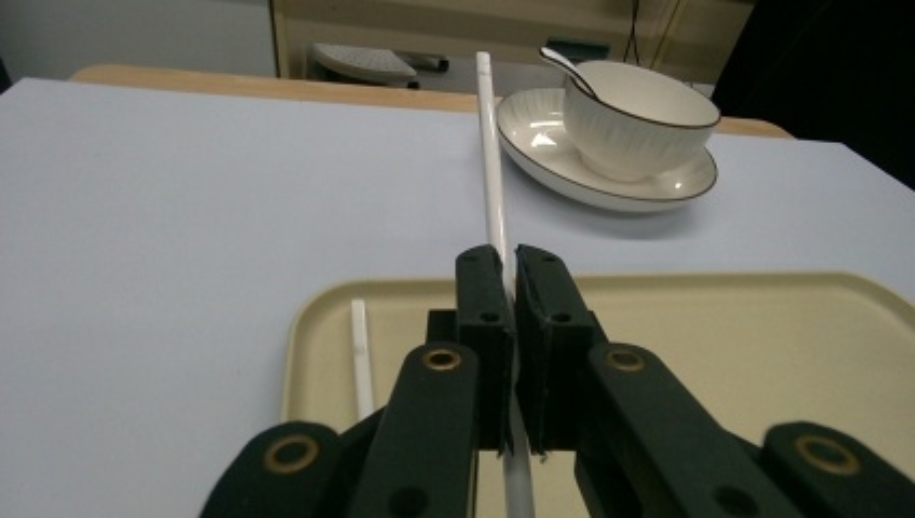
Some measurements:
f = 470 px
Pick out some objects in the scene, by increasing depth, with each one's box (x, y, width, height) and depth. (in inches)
beige tray: [283, 274, 632, 242], 10.2 in
white bowl: [563, 60, 158, 121], 12.0 in
spoon: [540, 47, 58, 52], 12.7 in
white saucer: [496, 88, 223, 124], 15.9 in

